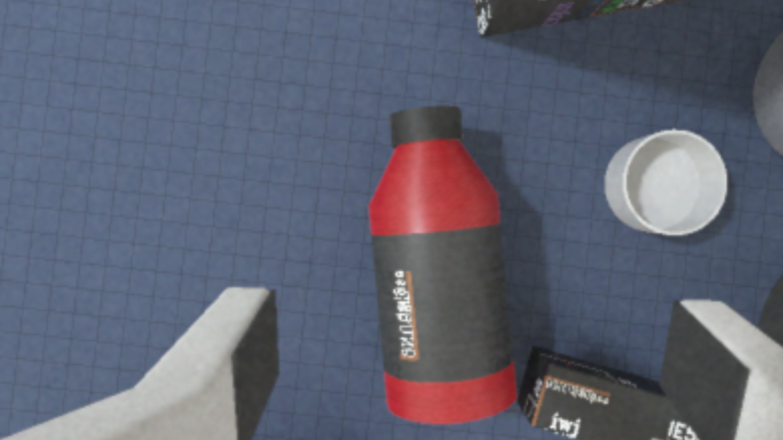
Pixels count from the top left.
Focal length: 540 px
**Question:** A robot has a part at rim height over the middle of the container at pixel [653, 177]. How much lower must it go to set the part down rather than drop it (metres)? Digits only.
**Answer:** 0.018

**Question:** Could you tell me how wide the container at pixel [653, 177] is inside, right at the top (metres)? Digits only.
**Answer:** 0.043

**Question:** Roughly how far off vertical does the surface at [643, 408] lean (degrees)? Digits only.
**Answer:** 90

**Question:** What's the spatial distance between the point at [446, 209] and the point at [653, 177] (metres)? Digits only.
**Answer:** 0.114

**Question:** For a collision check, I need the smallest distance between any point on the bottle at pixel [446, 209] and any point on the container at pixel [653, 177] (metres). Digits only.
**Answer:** 0.056

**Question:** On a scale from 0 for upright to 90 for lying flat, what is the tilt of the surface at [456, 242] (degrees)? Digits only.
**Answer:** 78

